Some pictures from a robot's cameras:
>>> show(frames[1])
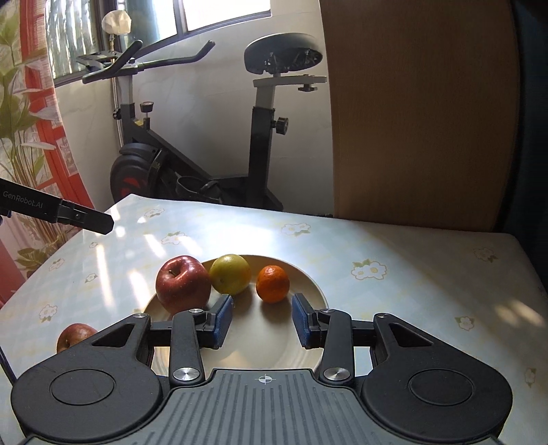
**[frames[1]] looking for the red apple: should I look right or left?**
left

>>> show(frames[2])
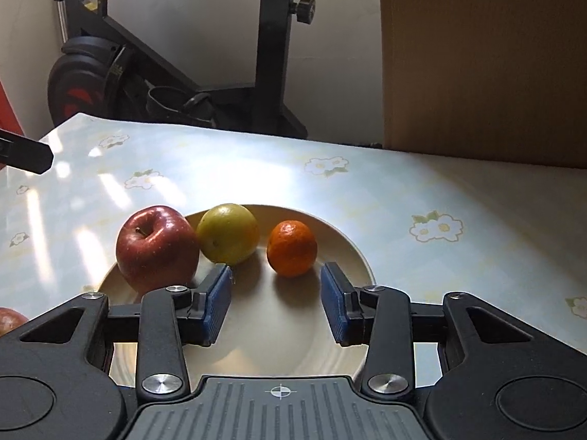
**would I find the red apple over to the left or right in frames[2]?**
left

